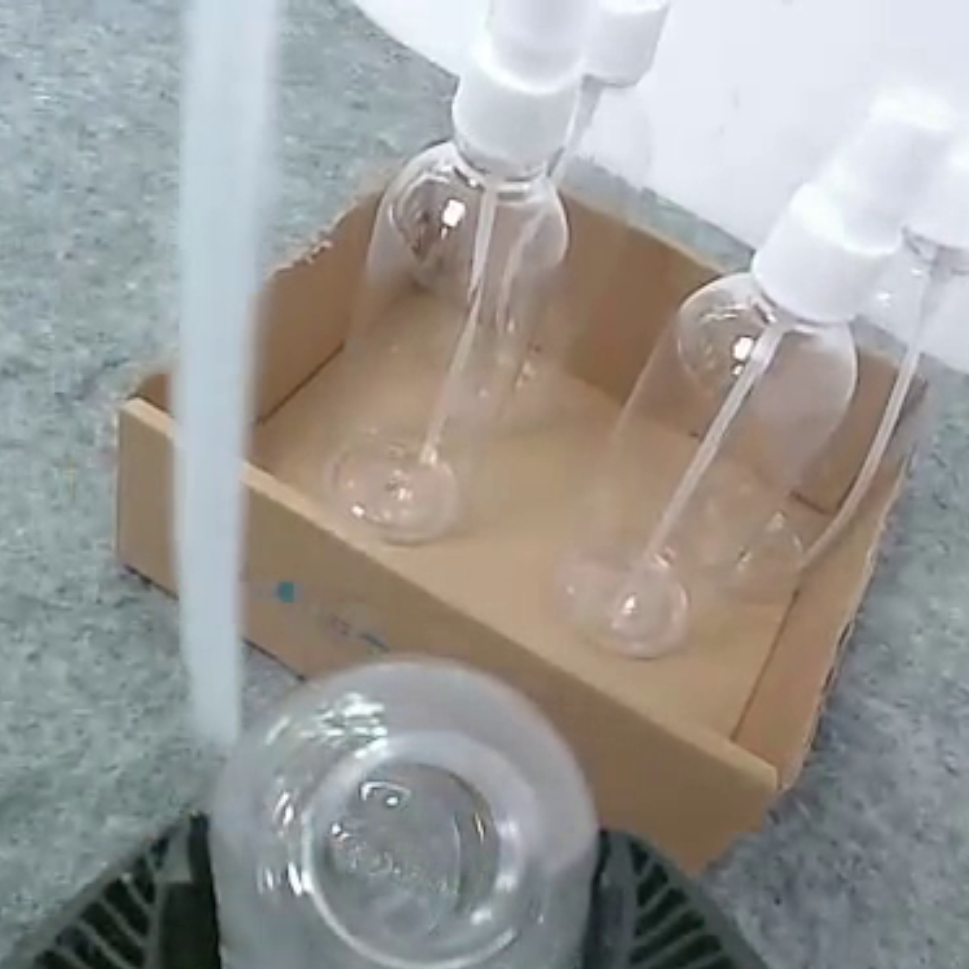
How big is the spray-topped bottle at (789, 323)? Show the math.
Actual size ≈ 14.2 cm
Endpoints: (577, 627), (942, 105)
Size in the image = √((942 - 577)² + (627 - 105)²) = 637 px
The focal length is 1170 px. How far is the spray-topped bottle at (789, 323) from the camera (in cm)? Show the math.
Distance = focal length · actual size / size in the image = 1170 · 14.2 / 637 = 26.1 cm
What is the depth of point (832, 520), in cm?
32.2
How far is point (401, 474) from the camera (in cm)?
32.1
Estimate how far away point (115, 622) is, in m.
0.273
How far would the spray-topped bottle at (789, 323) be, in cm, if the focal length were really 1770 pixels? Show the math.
Distance = focal length · actual size / size in the image = 1770 · 14.2 / 637 = 39.5 cm
